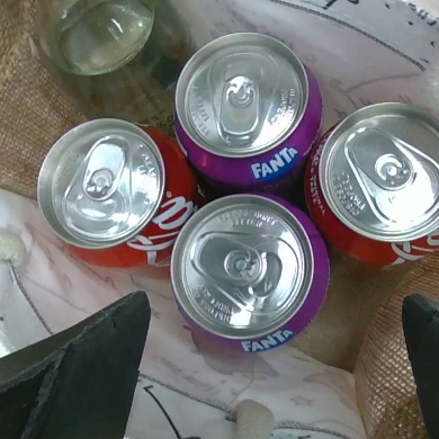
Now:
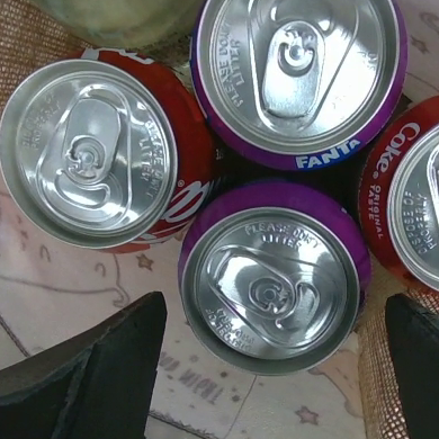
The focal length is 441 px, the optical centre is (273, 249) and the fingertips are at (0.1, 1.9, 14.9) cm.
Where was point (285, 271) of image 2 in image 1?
[251, 245]
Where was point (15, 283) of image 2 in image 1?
[43, 289]
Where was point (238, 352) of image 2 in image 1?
[219, 322]
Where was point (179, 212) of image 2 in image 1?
[169, 219]
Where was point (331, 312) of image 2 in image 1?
[294, 276]
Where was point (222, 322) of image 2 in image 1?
[204, 297]
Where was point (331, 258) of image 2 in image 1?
[287, 231]
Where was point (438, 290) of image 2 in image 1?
[374, 239]
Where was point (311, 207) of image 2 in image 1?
[267, 196]
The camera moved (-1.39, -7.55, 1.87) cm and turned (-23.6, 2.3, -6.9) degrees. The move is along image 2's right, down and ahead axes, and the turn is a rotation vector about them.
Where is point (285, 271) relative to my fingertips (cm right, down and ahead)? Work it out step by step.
In image 1: (251, 245)
Lens distortion: small
With the camera's turn undone = (251, 245) rotated by (23.6, -2.3, 6.9) degrees = (243, 47)
Parallax in y = 47 - 271 = -224 px
Pixels from centre = 47 - 249 = -202 px
Depth = (focal length * move down - pixels from centre * move ahead) / parallax = (441 * (-7.55) - (-202) * 1.87) / (-224) = (-3329.55 - (-377.74)) / (-224) = -2951.81 / (-224) = 13.2 cm
Right of the camera = (x - centre x) * depth / focal length = (285 - 273) * 13.2 / 441 = 0.4 cm
Down from the camera = (y - centre y) * depth / focal length = (271 - 249) * 13.2 / 441 = 0.7 cm
From the fingertips = (right, down, depth) - fingertips = (0.4, 0.7, 13.2) - (0.1, 1.9, 14.9) = (0.3, -1.2, -1.7) cm
Between the fingers? no
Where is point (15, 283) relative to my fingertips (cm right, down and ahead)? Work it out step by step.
In image 1: (43, 289)
Lens distortion: small
With the camera's turn undone = (43, 289) rotated by (23.6, -2.3, 6.9) degrees = (12, 69)
Parallax in y = 69 - 283 = -214 px
Pixels from centre = 69 - 249 = -180 px
Depth = (focal length * move down - pixels from centre * move ahead) / parallax = (441 * (-7.55) - (-180) * 1.87) / (-214) = (-3329.55 - (-336.6)) / (-214) = -2992.95 / (-214) = 14.0 cm
Right of the camera = (x - centre x) * depth / focal length = (15 - 273) * 14.0 / 441 = -8.2 cm
Down from the camera = (y - centre y) * depth / focal length = (283 - 249) * 14.0 / 441 = 1.1 cm
From the fingertips = (right, down, depth) - fingertips = (-8.2, 1.1, 14.0) - (0.1, 1.9, 14.9) = (-8.3, -0.8, -0.9) cm
Between the fingers? no
